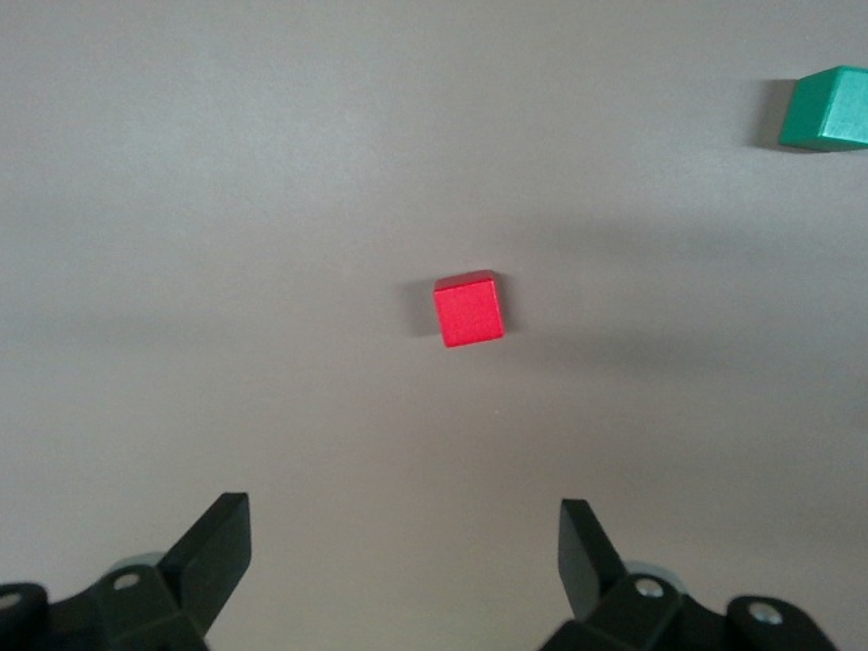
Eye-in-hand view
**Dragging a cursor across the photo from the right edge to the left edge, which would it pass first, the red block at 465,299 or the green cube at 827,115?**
the green cube

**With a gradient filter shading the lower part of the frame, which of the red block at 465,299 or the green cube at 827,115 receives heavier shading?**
the red block

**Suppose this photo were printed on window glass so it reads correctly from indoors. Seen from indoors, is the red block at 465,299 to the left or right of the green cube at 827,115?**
left

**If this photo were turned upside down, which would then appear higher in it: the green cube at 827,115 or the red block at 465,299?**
the red block

